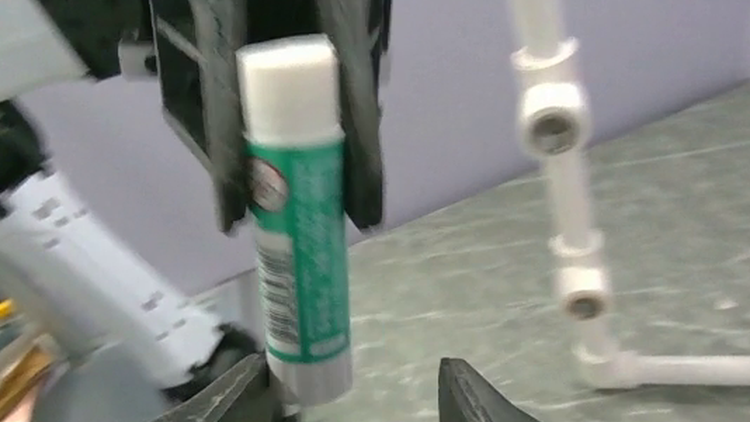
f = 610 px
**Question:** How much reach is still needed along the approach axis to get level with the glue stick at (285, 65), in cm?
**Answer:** 1.6 centimeters

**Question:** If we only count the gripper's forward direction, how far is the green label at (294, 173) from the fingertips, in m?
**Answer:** 0.008 meters

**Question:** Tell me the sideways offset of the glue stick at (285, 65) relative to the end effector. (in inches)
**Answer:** 0.4 inches left

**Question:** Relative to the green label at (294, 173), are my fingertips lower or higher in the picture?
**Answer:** Lower

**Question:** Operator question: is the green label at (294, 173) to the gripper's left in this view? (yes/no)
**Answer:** Yes

